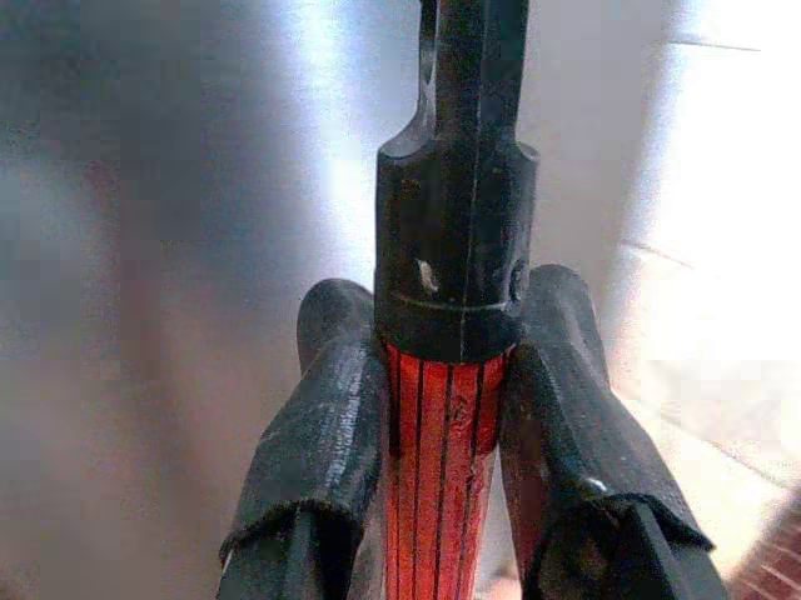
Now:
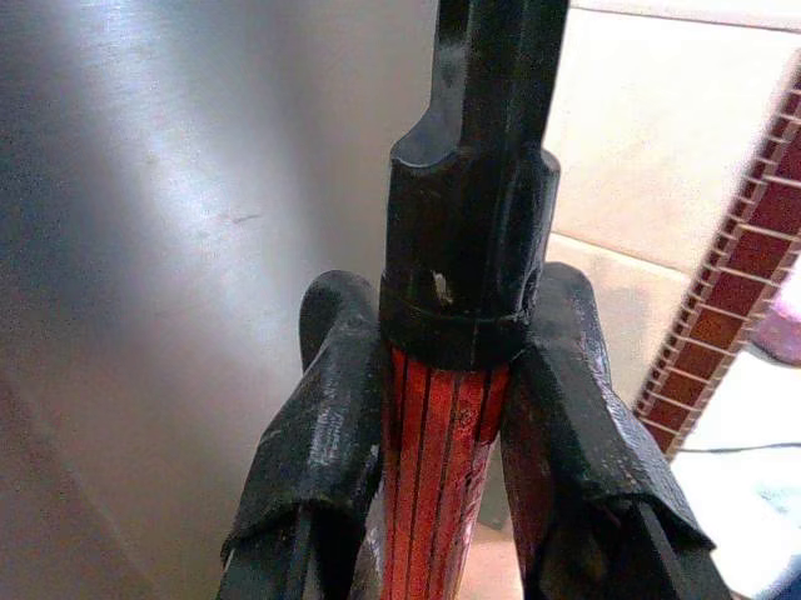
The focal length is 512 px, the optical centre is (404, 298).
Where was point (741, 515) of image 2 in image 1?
out of view
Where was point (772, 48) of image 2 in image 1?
out of view
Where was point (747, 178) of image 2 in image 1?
out of view
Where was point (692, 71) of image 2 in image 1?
out of view
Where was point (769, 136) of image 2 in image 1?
out of view
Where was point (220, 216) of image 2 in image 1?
hidden
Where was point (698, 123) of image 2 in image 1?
out of view
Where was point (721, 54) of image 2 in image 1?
out of view
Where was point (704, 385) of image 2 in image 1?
out of view
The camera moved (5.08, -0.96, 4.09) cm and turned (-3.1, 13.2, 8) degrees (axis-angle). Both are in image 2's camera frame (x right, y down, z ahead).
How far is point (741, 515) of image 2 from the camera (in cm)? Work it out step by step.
Same point in image 1: out of view, so can't triangulate
Depth ≈ 85.1 cm
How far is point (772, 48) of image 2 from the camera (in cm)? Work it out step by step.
Same point in image 1: out of view, so can't triangulate
Depth ≈ 39.3 cm
